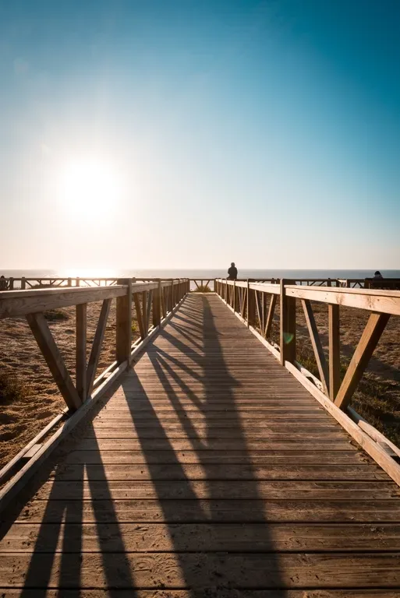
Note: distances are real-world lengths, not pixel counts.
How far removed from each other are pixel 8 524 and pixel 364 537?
66.4 inches

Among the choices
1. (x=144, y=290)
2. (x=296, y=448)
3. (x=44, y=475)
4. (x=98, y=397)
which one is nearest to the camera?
(x=44, y=475)

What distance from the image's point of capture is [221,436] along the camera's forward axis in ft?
7.82

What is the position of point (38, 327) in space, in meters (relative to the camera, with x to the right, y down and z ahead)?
(-1.05, 0.19, 2.04)

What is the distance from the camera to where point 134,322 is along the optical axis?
34.2 ft

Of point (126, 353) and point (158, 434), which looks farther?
point (126, 353)

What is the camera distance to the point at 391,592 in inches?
47.7

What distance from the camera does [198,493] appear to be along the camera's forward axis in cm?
173

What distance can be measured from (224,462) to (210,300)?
14374 millimetres

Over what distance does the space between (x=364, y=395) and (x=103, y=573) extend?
4.84 meters

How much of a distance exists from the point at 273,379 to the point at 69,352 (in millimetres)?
4146

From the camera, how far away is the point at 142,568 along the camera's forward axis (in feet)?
4.25

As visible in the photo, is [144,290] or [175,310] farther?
[175,310]

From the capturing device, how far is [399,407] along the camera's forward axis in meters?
4.68

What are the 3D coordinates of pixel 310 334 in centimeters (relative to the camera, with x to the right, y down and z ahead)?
(115, 37, 325)

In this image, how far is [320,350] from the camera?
3.06 m

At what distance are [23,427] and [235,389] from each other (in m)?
2.24

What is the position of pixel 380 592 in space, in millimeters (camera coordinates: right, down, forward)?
(700, 1137, 1211)

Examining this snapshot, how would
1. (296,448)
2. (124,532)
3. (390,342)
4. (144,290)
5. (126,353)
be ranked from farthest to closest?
(390,342)
(144,290)
(126,353)
(296,448)
(124,532)

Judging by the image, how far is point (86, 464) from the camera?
200 cm

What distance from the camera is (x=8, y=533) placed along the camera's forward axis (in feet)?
4.77

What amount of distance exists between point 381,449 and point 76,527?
73.1 inches
